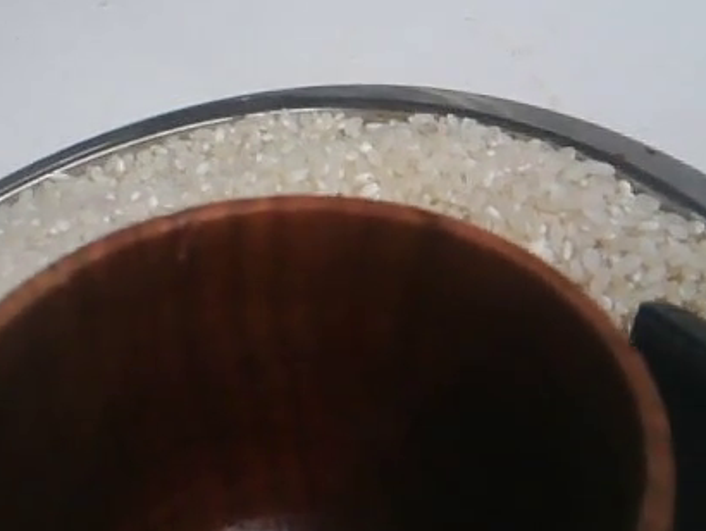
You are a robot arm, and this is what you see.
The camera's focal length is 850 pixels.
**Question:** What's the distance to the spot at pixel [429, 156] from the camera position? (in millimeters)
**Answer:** The camera is 171 mm from the spot at pixel [429, 156].

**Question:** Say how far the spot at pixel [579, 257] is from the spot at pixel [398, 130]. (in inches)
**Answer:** It comes to 1.9 in.

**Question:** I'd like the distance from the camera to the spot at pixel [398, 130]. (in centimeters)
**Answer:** It's 17.9 cm away.

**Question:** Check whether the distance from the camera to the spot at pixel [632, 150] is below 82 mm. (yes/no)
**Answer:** no

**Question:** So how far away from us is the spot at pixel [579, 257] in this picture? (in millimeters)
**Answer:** 151 mm from the camera.

